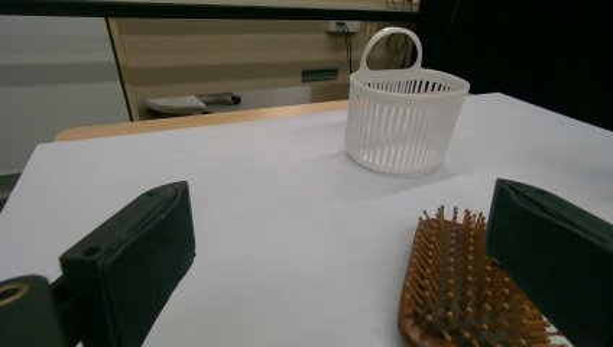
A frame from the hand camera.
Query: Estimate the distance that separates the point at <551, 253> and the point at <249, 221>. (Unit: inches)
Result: 9.0 inches
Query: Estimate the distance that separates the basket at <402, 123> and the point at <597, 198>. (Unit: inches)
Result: 9.1 inches
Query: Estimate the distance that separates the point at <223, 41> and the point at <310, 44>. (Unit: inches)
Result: 16.3 inches
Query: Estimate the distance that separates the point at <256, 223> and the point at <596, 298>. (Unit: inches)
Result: 9.1 inches
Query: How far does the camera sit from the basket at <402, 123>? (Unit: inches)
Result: 12.4 inches
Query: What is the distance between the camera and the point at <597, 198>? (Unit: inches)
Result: 13.2 inches
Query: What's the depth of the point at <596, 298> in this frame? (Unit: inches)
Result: 2.4 inches
